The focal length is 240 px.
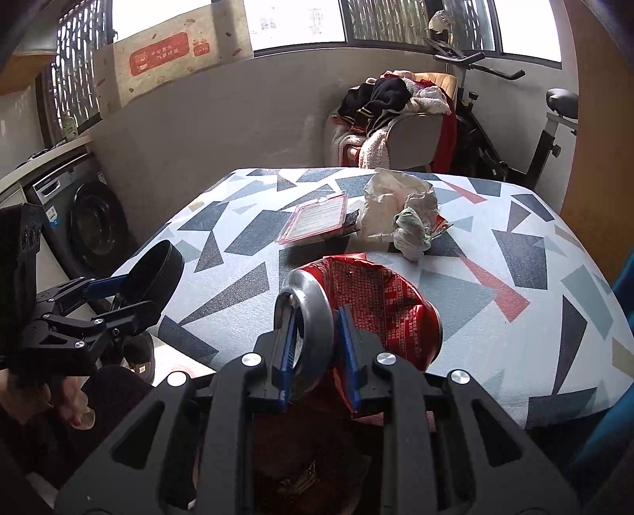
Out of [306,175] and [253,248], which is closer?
[253,248]

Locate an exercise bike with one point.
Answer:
(543, 150)

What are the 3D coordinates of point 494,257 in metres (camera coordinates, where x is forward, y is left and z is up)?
(0.291, -0.260, -0.005)

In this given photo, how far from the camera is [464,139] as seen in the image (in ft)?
3.173

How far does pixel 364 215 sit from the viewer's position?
1.154 feet

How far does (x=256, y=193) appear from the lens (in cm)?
58.5

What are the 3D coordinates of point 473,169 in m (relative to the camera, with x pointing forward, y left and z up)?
(1.030, -0.817, 0.442)

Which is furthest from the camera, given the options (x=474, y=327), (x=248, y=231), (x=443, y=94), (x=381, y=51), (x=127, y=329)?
(x=381, y=51)

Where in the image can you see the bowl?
[153, 273]

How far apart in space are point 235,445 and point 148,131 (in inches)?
58.69

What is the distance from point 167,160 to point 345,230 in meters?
1.265

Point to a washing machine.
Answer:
(79, 222)

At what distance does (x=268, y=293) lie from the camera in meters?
0.307

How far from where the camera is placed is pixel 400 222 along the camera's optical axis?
302mm

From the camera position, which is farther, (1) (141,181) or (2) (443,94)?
(1) (141,181)

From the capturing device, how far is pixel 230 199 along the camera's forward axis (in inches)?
22.84

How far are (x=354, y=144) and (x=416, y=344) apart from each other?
105.0 centimetres

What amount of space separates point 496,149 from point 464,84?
1.501ft

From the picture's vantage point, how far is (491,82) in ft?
2.758

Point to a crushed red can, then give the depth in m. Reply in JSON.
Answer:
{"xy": [377, 301], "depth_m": 0.140}

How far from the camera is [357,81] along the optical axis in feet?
3.664
